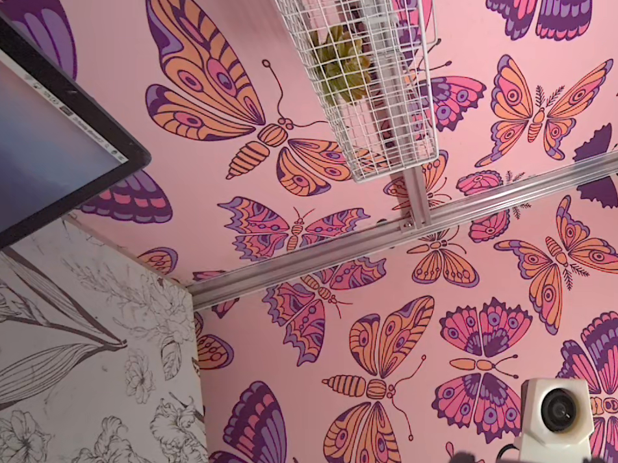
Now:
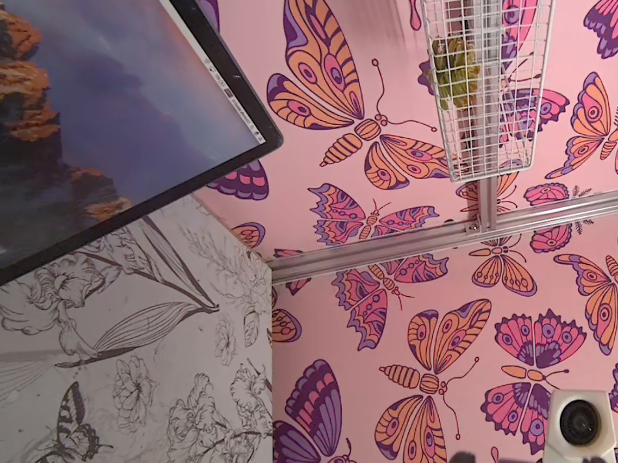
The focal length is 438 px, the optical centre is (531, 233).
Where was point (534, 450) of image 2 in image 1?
[489, 439]
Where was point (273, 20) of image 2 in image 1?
[138, 26]
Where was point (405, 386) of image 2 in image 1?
[351, 395]
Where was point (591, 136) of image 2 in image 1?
[515, 120]
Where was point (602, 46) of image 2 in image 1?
[510, 27]
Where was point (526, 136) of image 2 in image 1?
[448, 126]
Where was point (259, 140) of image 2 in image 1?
[120, 159]
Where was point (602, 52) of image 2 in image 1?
[511, 34]
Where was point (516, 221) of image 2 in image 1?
[452, 213]
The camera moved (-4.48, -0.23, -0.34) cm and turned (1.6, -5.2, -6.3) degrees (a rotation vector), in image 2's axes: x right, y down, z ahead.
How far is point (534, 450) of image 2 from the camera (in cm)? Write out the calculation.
Match in image 1: (489, 439)
Lens distortion: small, but non-square pixels can throw off triangulation
Depth ≈ 72.3 cm
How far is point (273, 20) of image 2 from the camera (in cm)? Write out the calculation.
Match in image 1: (138, 26)
Lens distortion: small, but non-square pixels can throw off triangulation
Depth ≈ 44.4 cm
